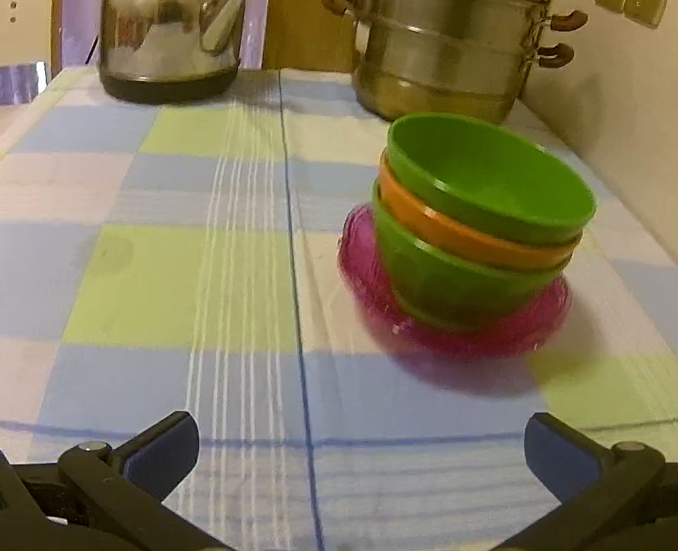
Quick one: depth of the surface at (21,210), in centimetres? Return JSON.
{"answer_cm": 42.7}

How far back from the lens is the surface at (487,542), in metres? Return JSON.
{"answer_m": 0.249}

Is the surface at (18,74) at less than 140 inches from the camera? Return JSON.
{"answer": true}

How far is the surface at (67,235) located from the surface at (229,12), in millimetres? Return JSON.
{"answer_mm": 357}

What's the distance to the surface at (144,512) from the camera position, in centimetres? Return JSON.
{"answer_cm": 7.0}

